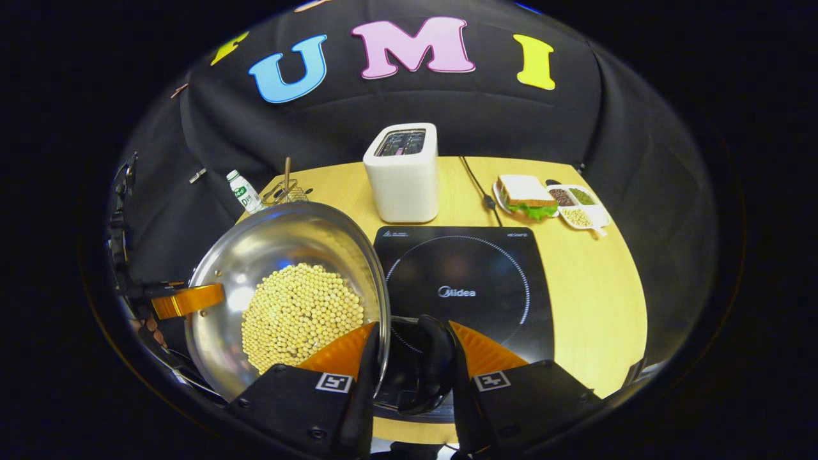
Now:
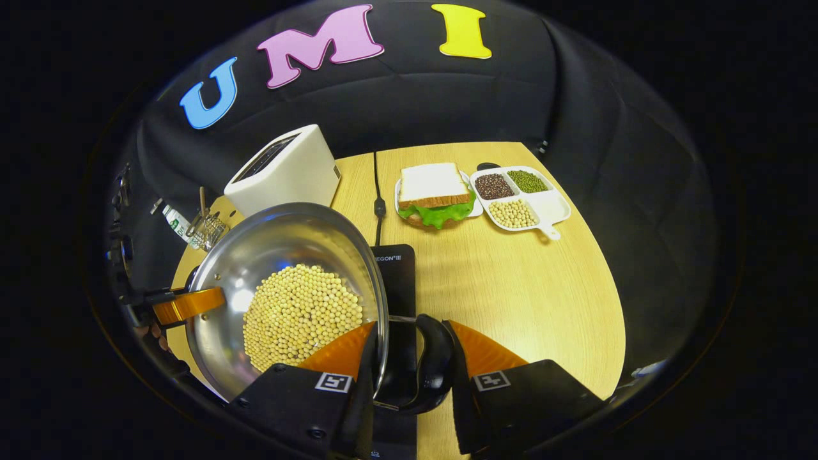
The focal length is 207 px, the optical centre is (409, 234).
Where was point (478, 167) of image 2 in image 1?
[546, 182]
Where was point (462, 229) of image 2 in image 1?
[545, 224]
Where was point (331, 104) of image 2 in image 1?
[423, 106]
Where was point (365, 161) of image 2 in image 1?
[454, 163]
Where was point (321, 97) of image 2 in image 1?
[413, 98]
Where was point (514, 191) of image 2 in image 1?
[574, 203]
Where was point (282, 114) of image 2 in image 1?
[373, 105]
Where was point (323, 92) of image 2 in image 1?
[415, 94]
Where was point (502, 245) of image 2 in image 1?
[571, 238]
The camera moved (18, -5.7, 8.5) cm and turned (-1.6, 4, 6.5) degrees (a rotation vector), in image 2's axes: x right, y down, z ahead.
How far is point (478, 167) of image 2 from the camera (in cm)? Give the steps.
Match in image 1: (546, 182)
Lens distortion: too large to triangulate
Depth ≈ 39.5 cm
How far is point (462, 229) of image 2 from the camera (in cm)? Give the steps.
Match in image 1: (545, 224)
Lens distortion: too large to triangulate
Depth ≈ 30.1 cm
